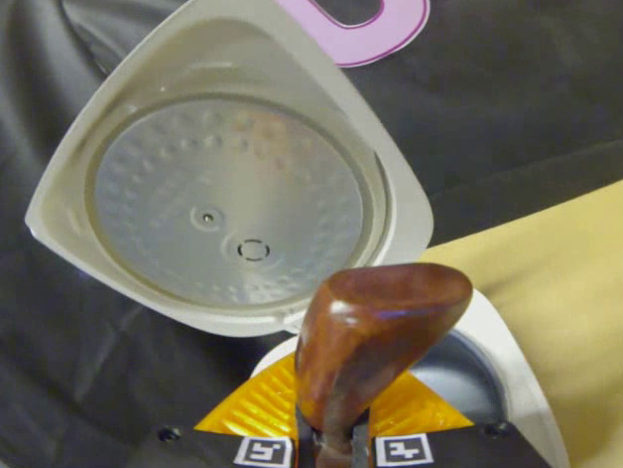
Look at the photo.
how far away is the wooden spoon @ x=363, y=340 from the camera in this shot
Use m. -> 0.062
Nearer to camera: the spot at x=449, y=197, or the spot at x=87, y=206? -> spot at x=87, y=206
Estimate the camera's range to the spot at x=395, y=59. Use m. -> 0.414
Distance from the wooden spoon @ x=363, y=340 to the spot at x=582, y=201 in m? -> 0.470
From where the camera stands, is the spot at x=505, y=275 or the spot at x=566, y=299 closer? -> spot at x=566, y=299
